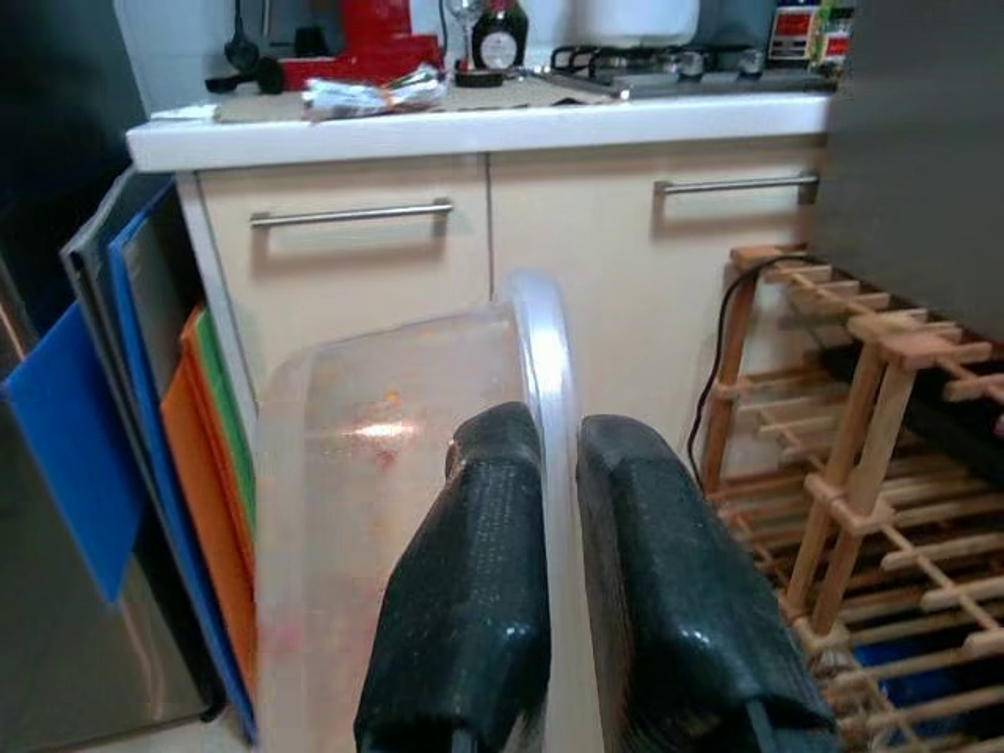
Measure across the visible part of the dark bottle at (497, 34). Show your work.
True span ≈ 8.7 cm
Edges: (472, 34), (526, 34)
Span in pixels = 526 - 472 = 54 px
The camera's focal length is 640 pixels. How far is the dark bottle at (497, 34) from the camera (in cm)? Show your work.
Depth = focal length · true span / span in pixels = 640 · 8.7 / 54 = 103.1 cm
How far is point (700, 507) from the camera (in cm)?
7.1
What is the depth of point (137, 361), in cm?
58.3
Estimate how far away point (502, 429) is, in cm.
8.8
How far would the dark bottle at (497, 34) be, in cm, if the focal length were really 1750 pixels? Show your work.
Depth = focal length · true span / span in pixels = 1750 · 8.7 / 54 = 281.9 cm
